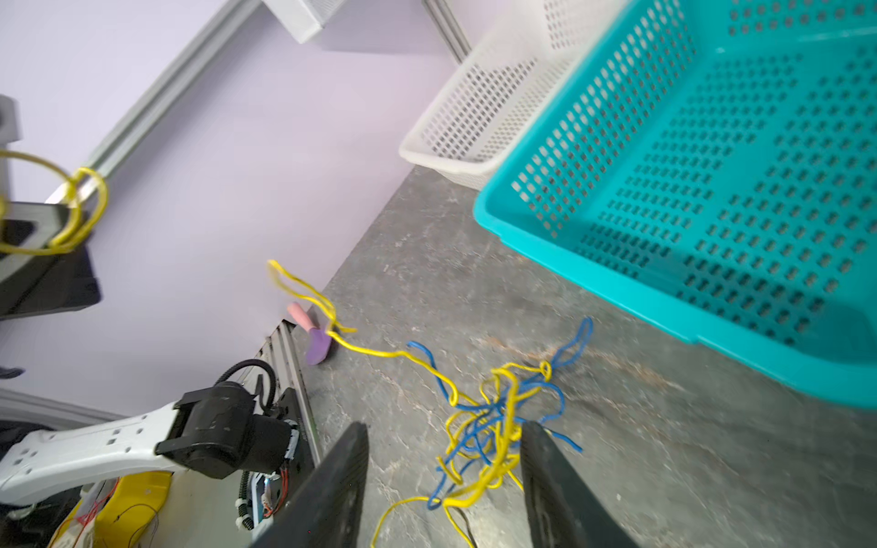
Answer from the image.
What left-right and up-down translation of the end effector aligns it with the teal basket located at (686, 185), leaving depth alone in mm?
right: 226 mm / up: 20 mm

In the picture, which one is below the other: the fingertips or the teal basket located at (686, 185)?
the fingertips

